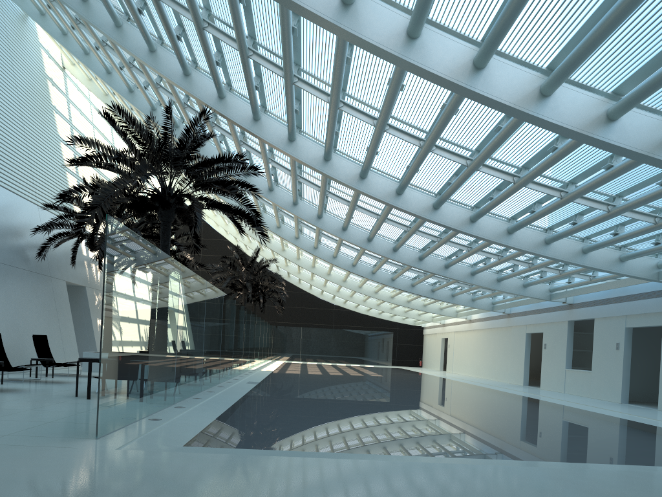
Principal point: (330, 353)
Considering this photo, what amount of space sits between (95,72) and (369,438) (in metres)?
17.6

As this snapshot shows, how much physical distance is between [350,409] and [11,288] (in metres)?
11.8

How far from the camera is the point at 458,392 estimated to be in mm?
18595

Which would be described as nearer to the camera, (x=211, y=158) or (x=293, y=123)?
(x=293, y=123)

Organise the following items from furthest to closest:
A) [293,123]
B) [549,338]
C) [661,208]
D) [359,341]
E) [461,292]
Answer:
[359,341], [461,292], [549,338], [293,123], [661,208]

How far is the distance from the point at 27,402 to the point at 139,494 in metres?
6.63

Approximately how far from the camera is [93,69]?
19097 mm

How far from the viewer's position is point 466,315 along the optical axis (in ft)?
99.3

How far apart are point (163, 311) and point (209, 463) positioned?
177 inches

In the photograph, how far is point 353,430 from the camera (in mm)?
8787

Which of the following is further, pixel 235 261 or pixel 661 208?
pixel 235 261

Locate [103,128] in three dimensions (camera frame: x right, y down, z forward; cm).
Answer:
(-1195, -1182, 2963)

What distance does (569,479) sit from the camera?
5.75 metres

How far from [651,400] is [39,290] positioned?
20.3 m

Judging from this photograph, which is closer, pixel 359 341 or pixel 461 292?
pixel 461 292

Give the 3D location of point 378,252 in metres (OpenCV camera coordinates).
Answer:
(1.66, -3.51, 19.65)

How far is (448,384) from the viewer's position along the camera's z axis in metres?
22.9

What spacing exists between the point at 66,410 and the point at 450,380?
20517 mm

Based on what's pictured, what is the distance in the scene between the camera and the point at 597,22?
641cm

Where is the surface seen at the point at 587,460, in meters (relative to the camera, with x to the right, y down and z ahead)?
(3.26, 1.36, 7.17)

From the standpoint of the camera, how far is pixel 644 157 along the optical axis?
7.62 m

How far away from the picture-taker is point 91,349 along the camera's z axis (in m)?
23.2

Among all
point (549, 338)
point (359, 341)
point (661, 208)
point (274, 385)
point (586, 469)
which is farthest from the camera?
point (359, 341)
